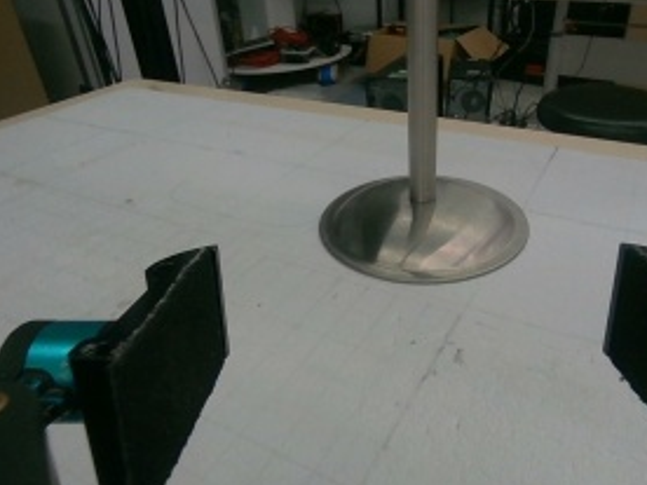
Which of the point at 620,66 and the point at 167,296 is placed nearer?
the point at 167,296

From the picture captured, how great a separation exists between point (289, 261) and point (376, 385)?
0.401ft

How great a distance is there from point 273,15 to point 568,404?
346.2 centimetres

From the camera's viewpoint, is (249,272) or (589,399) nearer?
(589,399)

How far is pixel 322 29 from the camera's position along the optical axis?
346.5cm

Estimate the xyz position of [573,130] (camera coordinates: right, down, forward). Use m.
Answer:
(0.560, -0.252, 1.104)

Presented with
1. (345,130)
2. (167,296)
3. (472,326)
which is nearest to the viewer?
(167,296)

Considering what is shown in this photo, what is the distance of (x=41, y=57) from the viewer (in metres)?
2.300

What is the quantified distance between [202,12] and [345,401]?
2.602 m

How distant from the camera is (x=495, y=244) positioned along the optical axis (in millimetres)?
326

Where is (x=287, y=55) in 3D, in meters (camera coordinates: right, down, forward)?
(-0.212, -1.130, 3.121)

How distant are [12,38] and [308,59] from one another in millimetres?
1638

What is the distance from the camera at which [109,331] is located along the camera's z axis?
69 mm

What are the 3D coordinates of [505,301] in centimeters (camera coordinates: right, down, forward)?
(10.5, 3.4, 28.5)

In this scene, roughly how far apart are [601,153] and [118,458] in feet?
1.571

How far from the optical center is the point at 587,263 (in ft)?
1.008

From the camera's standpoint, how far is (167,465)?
7.4 centimetres

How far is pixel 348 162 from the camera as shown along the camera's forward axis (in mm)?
467

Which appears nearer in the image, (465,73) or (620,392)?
(620,392)

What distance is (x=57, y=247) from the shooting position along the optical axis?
1.253 feet

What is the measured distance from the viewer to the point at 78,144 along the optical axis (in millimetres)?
566

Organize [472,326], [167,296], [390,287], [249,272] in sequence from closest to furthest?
[167,296]
[472,326]
[390,287]
[249,272]

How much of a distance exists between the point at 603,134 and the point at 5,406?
1217 mm
